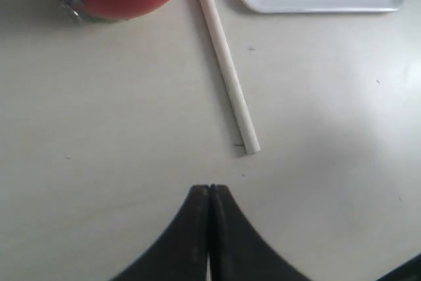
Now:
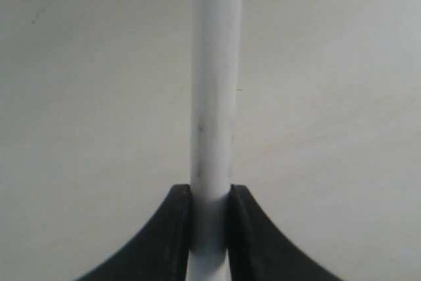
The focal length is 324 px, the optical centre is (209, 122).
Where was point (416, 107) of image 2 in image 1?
[222, 173]
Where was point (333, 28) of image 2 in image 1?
[157, 110]
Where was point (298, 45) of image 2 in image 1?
[128, 120]
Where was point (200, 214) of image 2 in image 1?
moved
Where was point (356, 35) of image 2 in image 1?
[174, 116]
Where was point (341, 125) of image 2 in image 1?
[164, 188]
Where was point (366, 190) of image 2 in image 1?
hidden
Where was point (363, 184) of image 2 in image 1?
hidden
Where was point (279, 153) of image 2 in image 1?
[109, 213]
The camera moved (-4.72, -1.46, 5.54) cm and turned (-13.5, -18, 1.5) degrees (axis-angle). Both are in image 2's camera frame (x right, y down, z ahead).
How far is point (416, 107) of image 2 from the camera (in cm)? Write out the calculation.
In image 1: (222, 173)
Lens distortion: small
Without the rotation = (222, 173) rotated by (13.5, 18, -1.5) degrees = (329, 95)
Shift in x = 329 - 416 = -87 px
Pixels from centre = 329 - 209 = 120 px
Depth = (focal length * move right - pixels from centre * move ahead) / shift = (324 * (-4.72) - 120 * 5.54) / (-87) = (-1529.28 - 664.8) / (-87) = -2194.08 / (-87) = 25.2 cm
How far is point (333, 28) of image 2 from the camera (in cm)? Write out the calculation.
In image 1: (157, 110)
Lens distortion: small
Without the rotation = (157, 110) rotated by (13.5, 18, -1.5) degrees = (259, 31)
Shift in x = 259 - 333 = -74 px
Pixels from centre = 259 - 209 = 50 px
Depth = (focal length * move right - pixels from centre * move ahead) / shift = (324 * (-4.72) - 50 * 5.54) / (-74) = (-1529.28 - 277) / (-74) = -1806.28 / (-74) = 24.4 cm
